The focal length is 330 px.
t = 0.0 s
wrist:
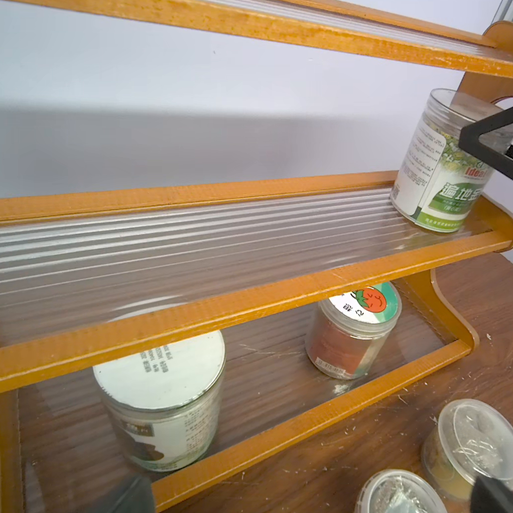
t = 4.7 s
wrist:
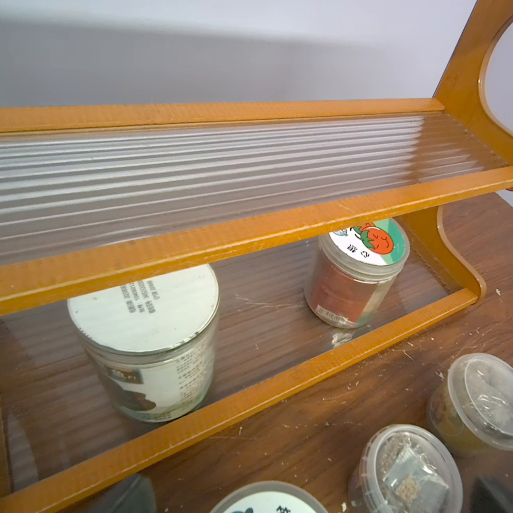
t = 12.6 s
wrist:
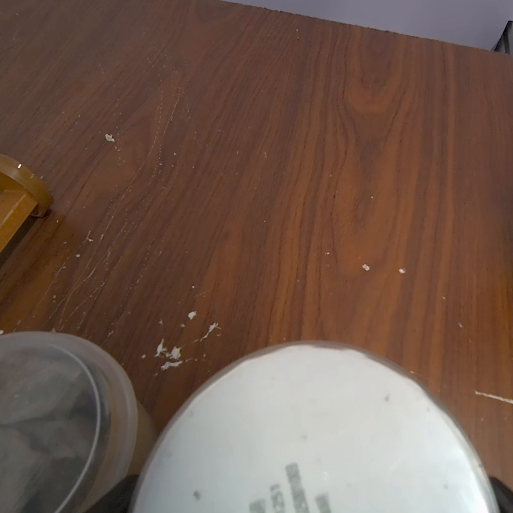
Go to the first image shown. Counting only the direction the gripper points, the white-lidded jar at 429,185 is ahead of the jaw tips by 26 centimetres.
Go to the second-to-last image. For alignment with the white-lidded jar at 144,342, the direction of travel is left.
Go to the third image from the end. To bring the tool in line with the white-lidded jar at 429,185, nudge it right.
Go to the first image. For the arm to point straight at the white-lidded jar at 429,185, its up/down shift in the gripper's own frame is 2 centimetres up.
